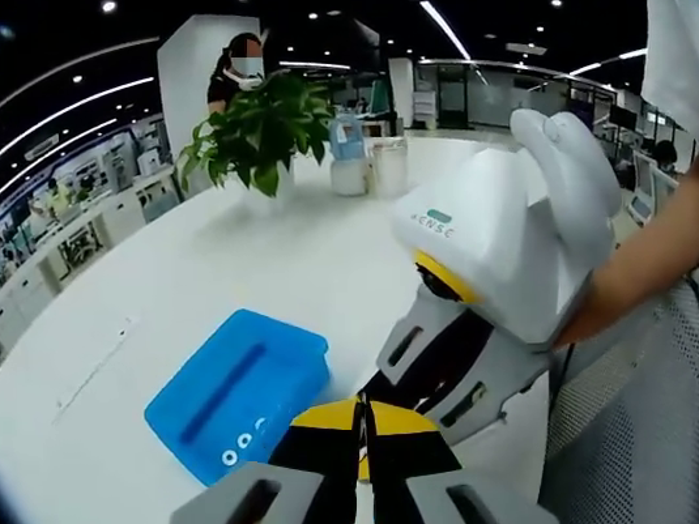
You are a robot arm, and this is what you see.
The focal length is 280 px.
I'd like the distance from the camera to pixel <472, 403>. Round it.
About 0.11 meters.

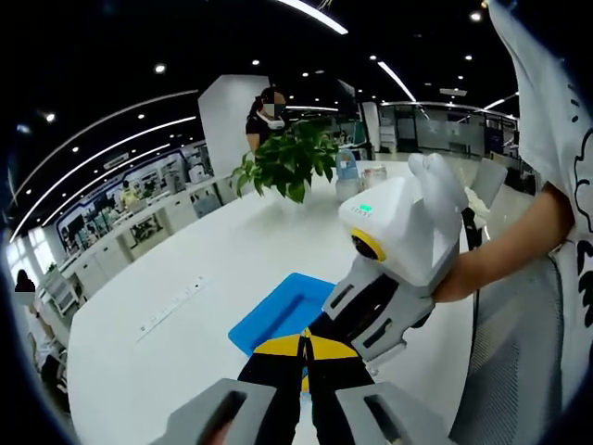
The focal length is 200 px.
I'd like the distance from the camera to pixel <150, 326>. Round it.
About 0.33 meters.

